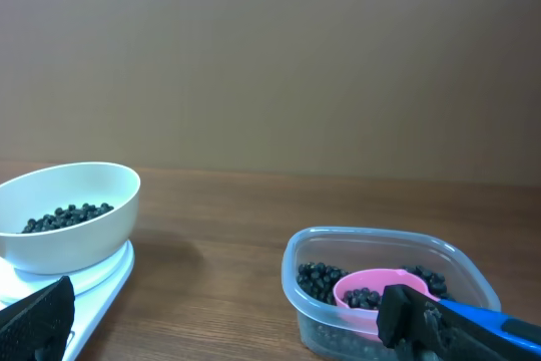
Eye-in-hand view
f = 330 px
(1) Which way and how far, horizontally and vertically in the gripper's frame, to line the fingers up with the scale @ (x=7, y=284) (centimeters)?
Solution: 22.6cm left / 15.8cm down
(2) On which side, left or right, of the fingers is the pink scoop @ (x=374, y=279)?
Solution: Right
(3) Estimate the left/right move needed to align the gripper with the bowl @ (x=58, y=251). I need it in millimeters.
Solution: 160mm left
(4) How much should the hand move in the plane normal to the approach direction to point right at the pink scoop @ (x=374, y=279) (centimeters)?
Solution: 13.2cm right / 13.9cm down
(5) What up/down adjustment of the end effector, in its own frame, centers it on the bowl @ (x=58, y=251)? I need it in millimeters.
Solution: 110mm down
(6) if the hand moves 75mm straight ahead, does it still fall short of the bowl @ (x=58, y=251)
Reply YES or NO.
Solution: YES
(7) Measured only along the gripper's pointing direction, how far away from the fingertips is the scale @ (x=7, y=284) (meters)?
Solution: About 0.176m
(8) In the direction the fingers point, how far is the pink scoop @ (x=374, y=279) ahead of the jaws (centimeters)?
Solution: About 16.6cm
